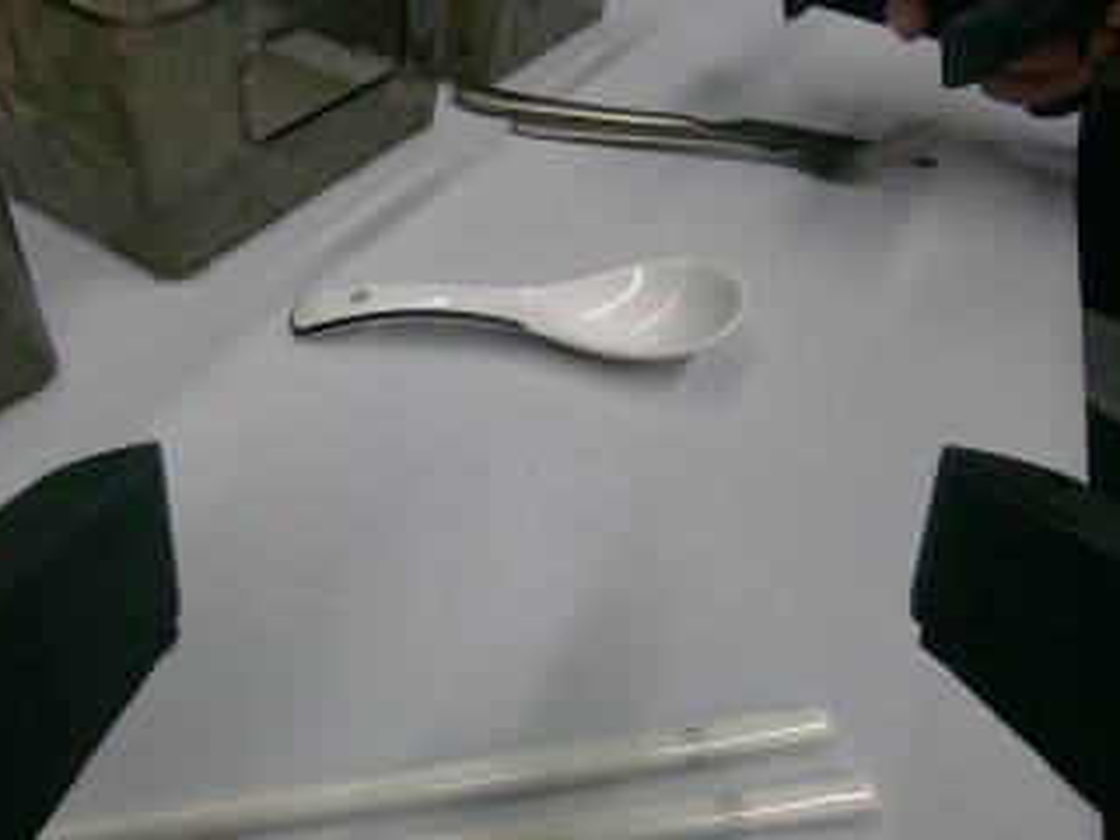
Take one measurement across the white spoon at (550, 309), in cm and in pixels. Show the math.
Physical span ~ 13.4 cm
Edges: (295, 309), (743, 309)
Apparent span = 743 - 295 = 448 px
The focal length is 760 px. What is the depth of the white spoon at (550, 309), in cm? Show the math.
Depth = focal length * physical span / apparent span = 760 * 13.4 / 448 = 22.7 cm
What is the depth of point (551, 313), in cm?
23.2
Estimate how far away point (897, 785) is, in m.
0.158
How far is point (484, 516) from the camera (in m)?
0.191
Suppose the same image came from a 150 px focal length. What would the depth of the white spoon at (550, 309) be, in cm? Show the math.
Depth = focal length * physical span / apparent span = 150 * 13.4 / 448 = 4.5 cm
